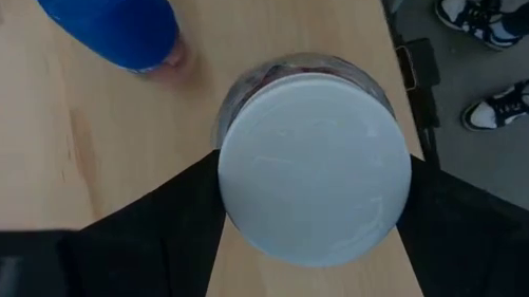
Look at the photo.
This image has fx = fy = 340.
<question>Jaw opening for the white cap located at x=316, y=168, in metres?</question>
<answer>0.049 m</answer>
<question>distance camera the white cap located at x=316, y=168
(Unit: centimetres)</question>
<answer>8.5 cm</answer>
